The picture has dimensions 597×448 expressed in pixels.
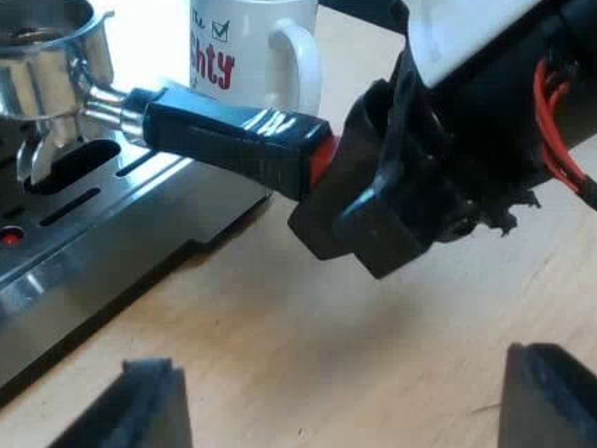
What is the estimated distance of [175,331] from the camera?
0.415 m

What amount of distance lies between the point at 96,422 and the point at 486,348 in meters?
0.354

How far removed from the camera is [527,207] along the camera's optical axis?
526 mm

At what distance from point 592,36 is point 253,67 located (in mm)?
330

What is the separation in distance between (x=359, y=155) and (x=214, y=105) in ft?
0.238

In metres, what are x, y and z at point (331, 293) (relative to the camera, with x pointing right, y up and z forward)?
(0.017, -0.037, 0.448)

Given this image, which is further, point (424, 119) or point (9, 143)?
point (9, 143)

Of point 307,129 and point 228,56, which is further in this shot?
point 228,56

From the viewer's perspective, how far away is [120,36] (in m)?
0.645

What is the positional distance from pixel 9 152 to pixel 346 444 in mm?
215

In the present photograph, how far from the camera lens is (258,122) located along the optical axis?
0.300 m

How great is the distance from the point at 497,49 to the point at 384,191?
5.1cm

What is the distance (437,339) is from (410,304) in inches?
1.06

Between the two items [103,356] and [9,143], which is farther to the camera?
[9,143]

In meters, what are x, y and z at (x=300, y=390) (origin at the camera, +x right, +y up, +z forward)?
(0.001, -0.077, 0.394)

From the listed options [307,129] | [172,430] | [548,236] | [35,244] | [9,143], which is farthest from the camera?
[548,236]

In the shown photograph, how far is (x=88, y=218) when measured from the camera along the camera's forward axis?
0.387 meters

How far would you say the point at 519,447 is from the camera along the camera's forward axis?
0.110 meters

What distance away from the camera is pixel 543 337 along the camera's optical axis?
17.21 inches

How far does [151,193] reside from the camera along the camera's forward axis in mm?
407

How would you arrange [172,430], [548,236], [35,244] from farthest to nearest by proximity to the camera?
[548,236] > [35,244] > [172,430]

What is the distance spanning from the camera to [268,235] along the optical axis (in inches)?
18.91

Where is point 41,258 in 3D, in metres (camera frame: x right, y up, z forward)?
(-0.109, -0.015, 0.365)
